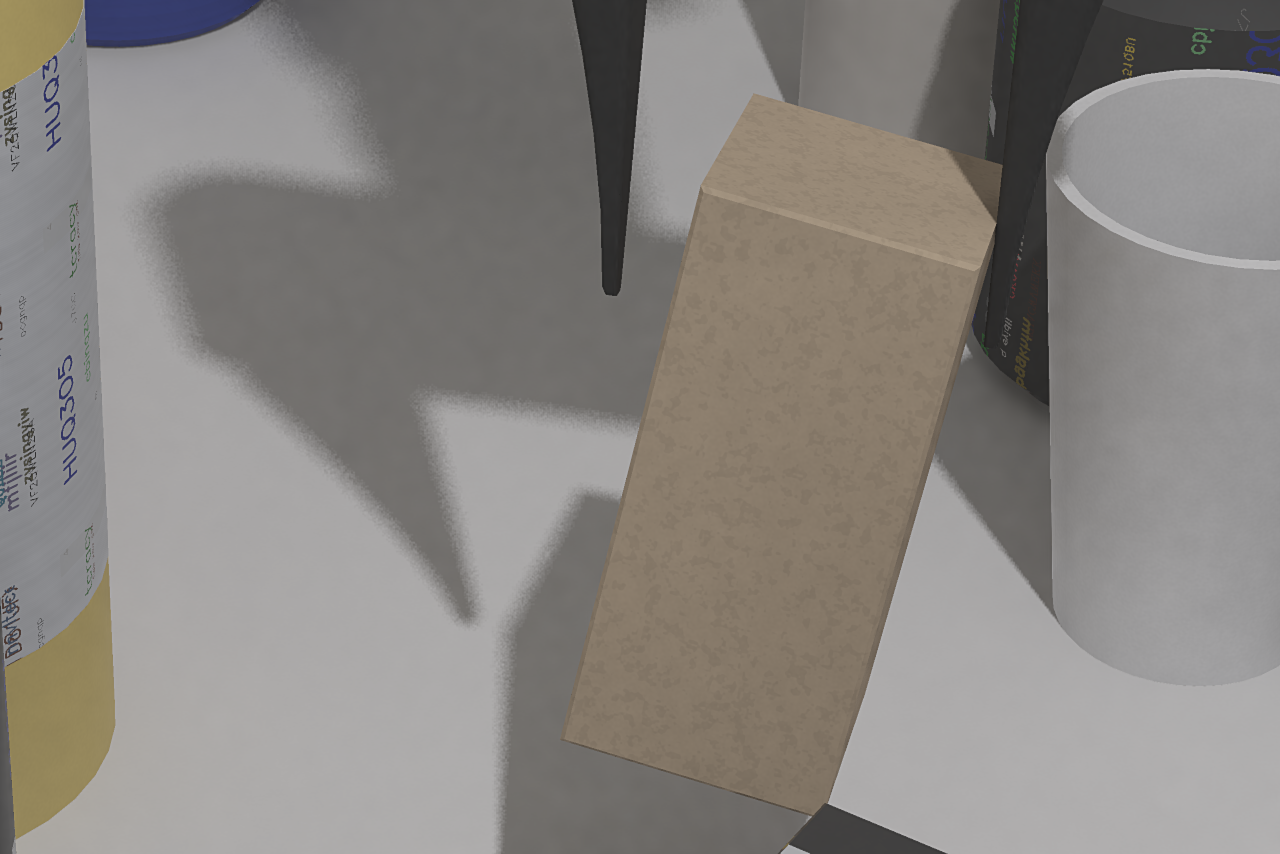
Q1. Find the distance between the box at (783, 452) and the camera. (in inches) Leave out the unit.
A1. 26.6

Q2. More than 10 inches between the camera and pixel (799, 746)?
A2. Yep

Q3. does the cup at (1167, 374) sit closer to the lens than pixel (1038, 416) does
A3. Yep

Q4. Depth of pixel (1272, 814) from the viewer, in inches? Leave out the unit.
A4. 30.6

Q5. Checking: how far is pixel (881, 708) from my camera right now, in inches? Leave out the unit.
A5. 31.4

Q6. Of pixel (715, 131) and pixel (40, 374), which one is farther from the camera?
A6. pixel (715, 131)

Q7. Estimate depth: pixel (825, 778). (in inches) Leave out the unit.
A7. 27.4

